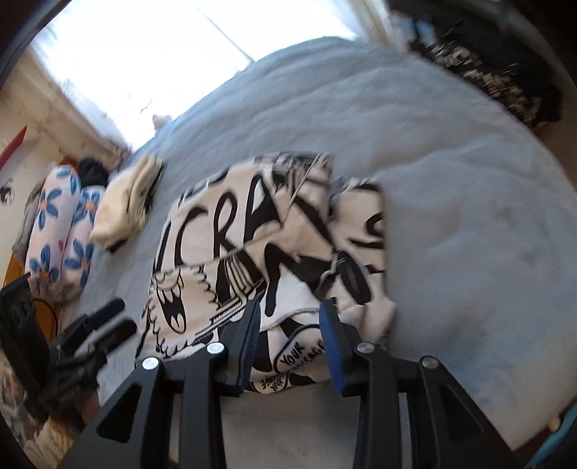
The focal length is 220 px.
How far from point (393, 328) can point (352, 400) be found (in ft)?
0.214

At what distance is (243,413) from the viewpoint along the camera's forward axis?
16.7cm

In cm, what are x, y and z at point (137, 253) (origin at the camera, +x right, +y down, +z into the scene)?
(-32.4, 1.1, 39.3)

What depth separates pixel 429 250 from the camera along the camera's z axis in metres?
0.155

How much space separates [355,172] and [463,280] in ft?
0.545

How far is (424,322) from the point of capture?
0.430 ft

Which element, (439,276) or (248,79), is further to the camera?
(248,79)

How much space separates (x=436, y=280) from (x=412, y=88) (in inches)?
13.20

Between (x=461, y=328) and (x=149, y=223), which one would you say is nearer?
(x=461, y=328)

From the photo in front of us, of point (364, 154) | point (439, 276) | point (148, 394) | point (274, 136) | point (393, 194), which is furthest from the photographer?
point (274, 136)

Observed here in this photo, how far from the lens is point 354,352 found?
3.04 inches

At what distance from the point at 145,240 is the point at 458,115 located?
0.599 m

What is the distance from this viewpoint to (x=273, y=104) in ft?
1.393

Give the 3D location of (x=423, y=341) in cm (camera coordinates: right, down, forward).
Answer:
(9.4, 6.5, 12.5)

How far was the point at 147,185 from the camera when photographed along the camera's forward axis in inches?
17.06

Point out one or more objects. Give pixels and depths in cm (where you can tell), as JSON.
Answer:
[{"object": "grey plush bedspread", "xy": [468, 216], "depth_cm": 14.7}, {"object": "flowered pillow", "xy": [58, 231]}]

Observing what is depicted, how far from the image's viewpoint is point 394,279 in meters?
0.161

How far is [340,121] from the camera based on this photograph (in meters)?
0.299
